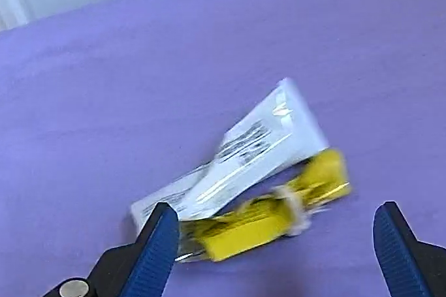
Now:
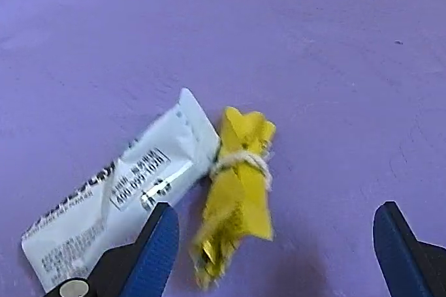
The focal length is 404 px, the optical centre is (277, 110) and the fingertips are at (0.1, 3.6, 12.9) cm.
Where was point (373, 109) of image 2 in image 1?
[435, 112]
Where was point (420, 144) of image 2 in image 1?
out of view
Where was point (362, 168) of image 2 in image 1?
[423, 166]
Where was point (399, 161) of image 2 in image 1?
out of view
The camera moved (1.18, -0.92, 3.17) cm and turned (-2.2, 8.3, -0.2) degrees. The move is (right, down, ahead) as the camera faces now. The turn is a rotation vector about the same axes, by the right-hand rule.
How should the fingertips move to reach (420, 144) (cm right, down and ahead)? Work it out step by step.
Same point in image 1: out of view, so can't triangulate
Estimated depth ≈ 17.3 cm
Right of the camera ≈ 6.4 cm
Down from the camera ≈ 1.5 cm
Offset = (right, down, depth) − fingertips = (6.4, 1.5, 17.3) − (0.1, 3.6, 12.9) = (6.3, -2.1, 4.4) cm
Between the fingers? no
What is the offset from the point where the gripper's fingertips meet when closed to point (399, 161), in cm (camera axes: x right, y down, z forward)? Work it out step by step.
Same point in image 1: out of view, so can't triangulate
Estimated depth ≈ 16.8 cm
Right of the camera ≈ 5.3 cm
Down from the camera ≈ 2.2 cm
Offset = (right, down, depth) − fingertips = (5.3, 2.2, 16.8) − (0.1, 3.6, 12.9) = (5.2, -1.4, 3.9) cm
Between the fingers? no
